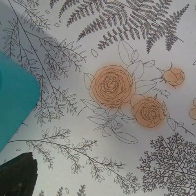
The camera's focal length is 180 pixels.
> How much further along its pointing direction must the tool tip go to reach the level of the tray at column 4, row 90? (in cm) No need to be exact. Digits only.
3
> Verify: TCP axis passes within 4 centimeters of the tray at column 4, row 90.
No.
